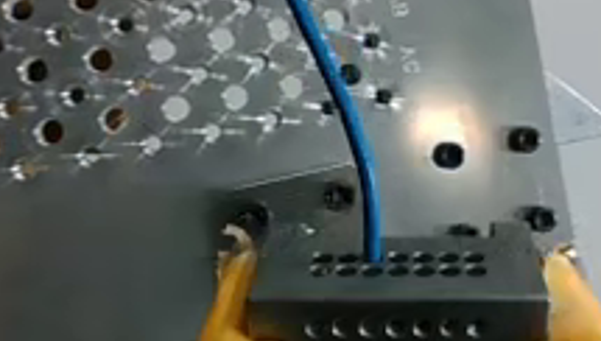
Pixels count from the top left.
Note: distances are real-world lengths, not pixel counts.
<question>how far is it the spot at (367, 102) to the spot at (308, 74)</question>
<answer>Just about 0.9 inches.</answer>
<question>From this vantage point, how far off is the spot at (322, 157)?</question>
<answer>Looks like 11.5 inches.</answer>
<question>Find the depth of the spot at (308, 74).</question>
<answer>The spot at (308, 74) sits about 11.4 inches away.</answer>
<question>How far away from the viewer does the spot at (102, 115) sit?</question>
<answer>Depth: 11.1 inches.</answer>
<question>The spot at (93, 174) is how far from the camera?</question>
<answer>The spot at (93, 174) sits about 11.1 inches away.</answer>
